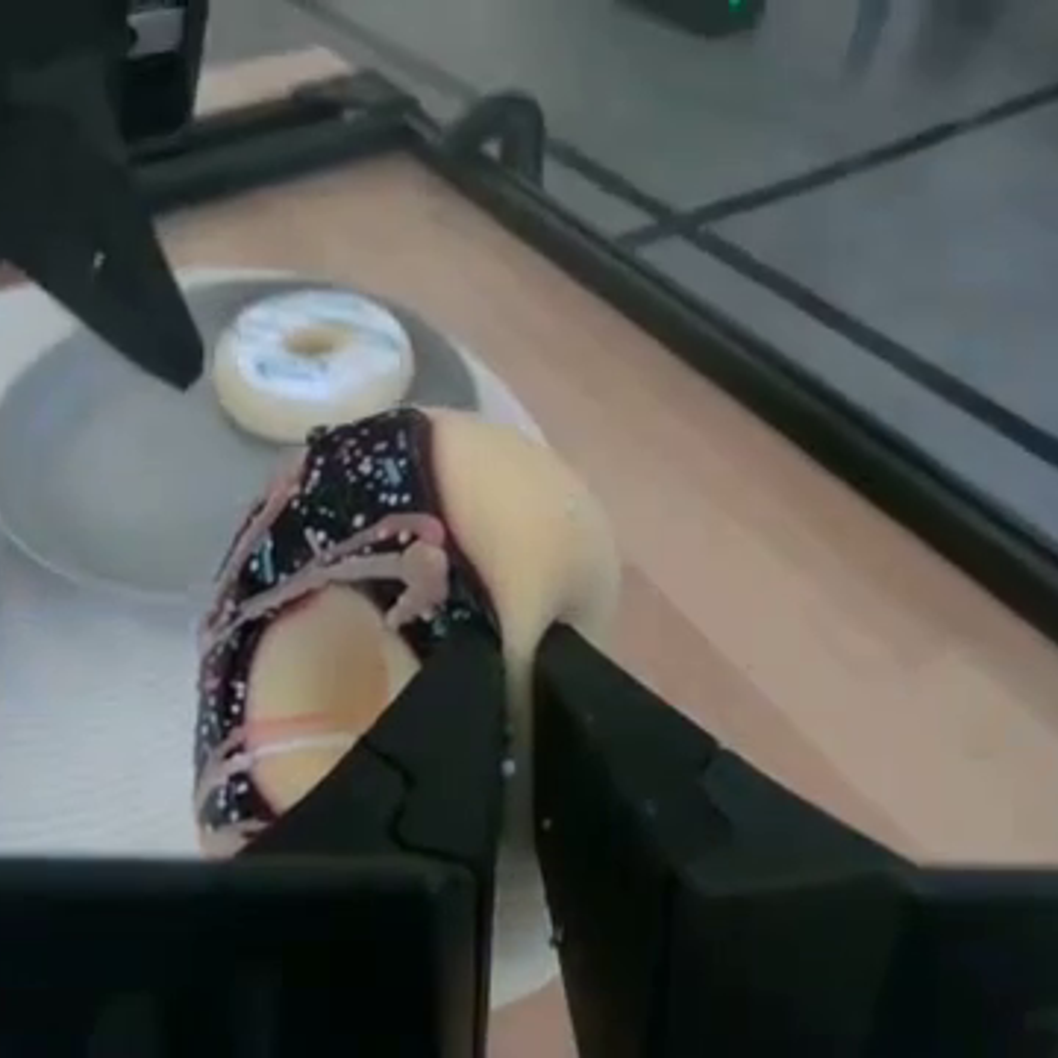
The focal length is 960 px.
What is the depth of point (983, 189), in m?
2.32
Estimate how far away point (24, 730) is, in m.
0.31
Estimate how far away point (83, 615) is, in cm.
33.8
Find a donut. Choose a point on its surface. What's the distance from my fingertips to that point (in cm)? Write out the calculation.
Where the fingertips would meet: pixel (512, 687), depth: about 10.9 cm
Donut: pixel (315, 357), depth: about 38.9 cm
Forward = object depth - fingertip depth = 38.9 - 10.9 = 28.0 cm
Right of the fingertips: about -5.3 cm
Down from the fingertips: about -8.6 cm
Total distance = sqrt(forward^2 + right^2 + down^2) = sqrt(28.0^2 + (-5.3)^2 + (-8.6)^2) = 29.8 cm
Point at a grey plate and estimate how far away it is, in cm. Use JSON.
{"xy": [124, 471], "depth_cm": 37.9}
